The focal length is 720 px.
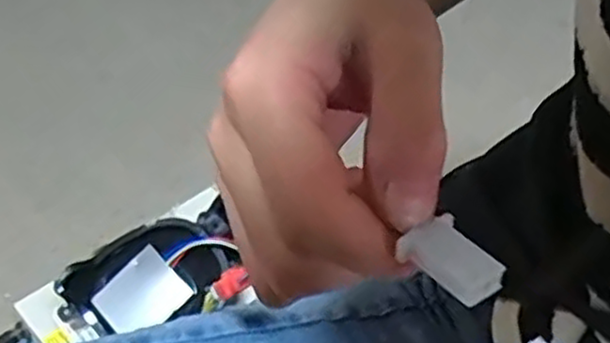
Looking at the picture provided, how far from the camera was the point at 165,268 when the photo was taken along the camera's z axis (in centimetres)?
64.6

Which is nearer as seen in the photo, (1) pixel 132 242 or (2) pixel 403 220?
(2) pixel 403 220

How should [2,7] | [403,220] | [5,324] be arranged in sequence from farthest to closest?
[2,7], [5,324], [403,220]

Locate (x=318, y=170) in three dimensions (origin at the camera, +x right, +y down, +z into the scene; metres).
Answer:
(0.003, 0.000, 0.159)

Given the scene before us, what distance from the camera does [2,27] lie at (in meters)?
1.303

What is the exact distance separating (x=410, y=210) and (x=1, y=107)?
129.4 centimetres

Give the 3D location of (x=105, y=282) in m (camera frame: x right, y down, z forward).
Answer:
(-0.177, 0.098, 0.647)

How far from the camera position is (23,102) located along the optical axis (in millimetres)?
1337

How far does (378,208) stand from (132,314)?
1.761 ft

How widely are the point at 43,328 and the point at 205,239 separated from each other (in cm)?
18.2

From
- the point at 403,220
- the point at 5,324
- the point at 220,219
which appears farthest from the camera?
the point at 5,324

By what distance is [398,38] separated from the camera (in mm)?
176

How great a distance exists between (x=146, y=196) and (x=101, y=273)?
0.341 m

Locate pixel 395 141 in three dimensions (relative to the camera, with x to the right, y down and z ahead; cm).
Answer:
(2.0, -0.7, 16.3)

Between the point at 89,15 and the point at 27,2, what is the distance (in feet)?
0.435

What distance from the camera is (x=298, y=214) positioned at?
160 mm

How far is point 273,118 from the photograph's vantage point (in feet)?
0.530

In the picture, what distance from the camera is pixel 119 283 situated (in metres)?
0.642

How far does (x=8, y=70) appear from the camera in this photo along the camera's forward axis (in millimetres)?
1328

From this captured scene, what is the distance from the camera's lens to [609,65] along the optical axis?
249mm

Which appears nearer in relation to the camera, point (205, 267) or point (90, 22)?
point (205, 267)

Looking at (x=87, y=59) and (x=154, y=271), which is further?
(x=87, y=59)

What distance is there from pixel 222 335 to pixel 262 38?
0.854ft
